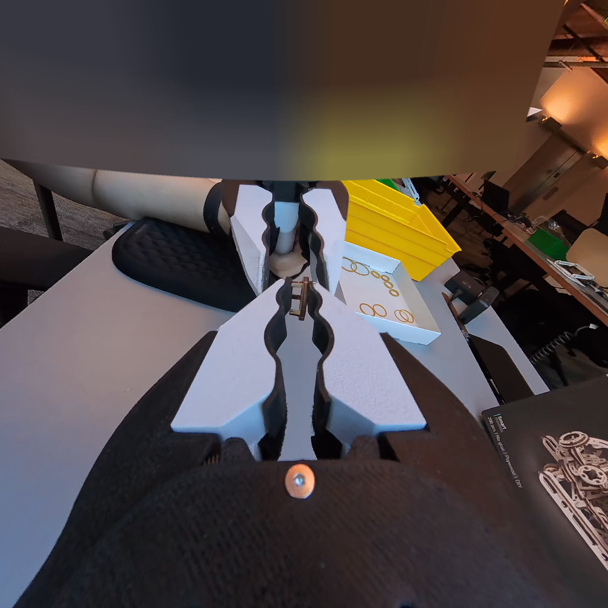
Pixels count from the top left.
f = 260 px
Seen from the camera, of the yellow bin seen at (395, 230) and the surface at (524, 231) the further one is the surface at (524, 231).
